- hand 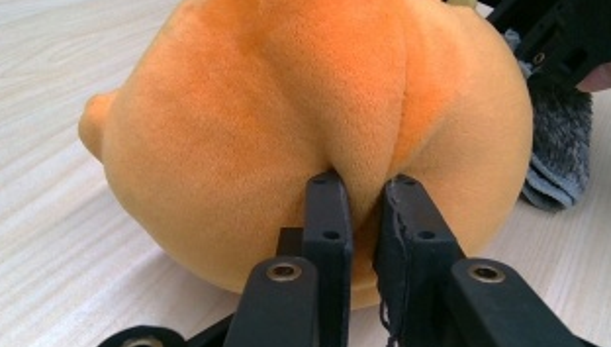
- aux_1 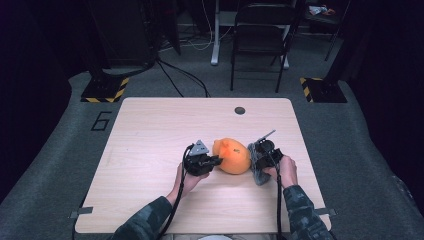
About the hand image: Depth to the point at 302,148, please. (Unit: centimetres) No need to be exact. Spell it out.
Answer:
ten centimetres
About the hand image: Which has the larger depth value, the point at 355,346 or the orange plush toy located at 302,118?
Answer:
the point at 355,346
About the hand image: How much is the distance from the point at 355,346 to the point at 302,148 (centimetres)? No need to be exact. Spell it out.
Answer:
ten centimetres
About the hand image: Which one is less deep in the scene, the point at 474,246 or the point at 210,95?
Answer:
the point at 210,95
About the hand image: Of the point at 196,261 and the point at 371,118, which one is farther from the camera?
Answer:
the point at 196,261
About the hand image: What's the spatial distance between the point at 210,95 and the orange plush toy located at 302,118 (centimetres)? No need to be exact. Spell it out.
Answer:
two centimetres
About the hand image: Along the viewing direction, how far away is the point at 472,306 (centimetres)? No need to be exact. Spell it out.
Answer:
six centimetres
